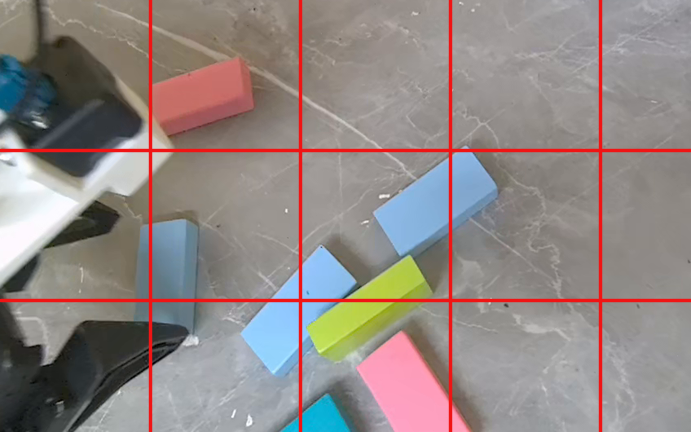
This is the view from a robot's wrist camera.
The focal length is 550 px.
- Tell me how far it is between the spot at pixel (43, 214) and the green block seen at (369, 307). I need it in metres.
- Roughly 0.139 meters.
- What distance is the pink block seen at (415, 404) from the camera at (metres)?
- 0.254 meters or so.
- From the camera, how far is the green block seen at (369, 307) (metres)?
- About 0.261 meters from the camera.
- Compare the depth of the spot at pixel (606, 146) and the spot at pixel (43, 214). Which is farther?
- The spot at pixel (606, 146) is the farther one.
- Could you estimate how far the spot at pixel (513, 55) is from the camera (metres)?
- About 0.317 meters from the camera.
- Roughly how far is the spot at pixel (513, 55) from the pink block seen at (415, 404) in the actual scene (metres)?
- 0.192 meters
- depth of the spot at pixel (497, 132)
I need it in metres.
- The spot at pixel (497, 132) sits about 0.303 meters away.
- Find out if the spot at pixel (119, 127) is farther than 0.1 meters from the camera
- Yes.
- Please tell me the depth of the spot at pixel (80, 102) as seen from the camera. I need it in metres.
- I'd estimate 0.183 meters.
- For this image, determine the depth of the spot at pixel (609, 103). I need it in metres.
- Depth: 0.293 meters.
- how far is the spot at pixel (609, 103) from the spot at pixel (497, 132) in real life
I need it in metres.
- Somewhere around 0.062 meters.
